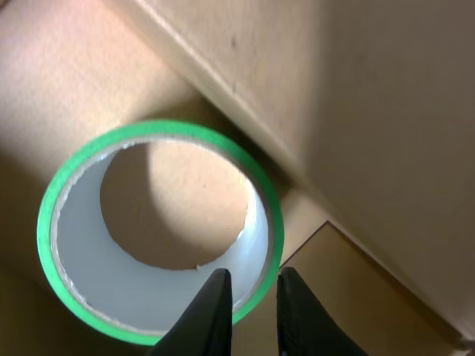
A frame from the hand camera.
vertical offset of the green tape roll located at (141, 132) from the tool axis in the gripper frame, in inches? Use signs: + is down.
-1.5
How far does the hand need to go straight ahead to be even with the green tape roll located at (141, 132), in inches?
1.3
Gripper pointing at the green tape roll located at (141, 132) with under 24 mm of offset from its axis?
No
